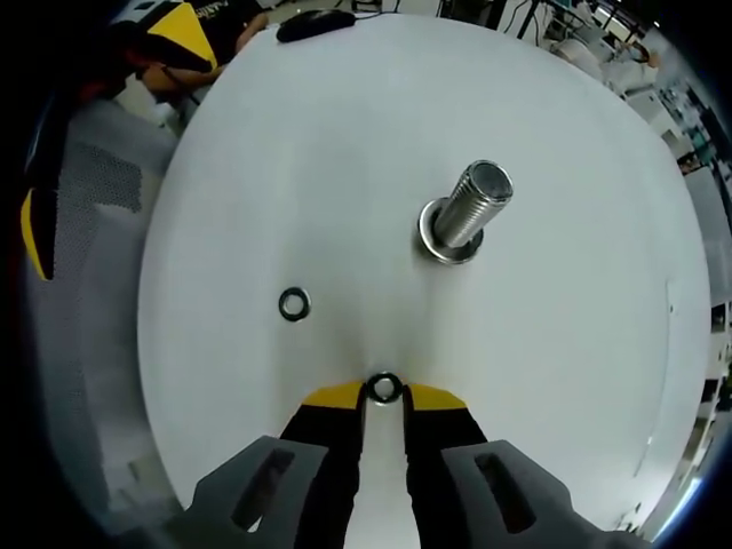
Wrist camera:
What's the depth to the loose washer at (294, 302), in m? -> Roughly 0.131 m from the viewpoint.
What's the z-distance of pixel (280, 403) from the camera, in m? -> About 0.121 m.
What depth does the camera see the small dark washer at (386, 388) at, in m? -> The camera is 0.123 m from the small dark washer at (386, 388).
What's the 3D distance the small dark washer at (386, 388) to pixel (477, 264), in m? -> Close to 0.088 m.
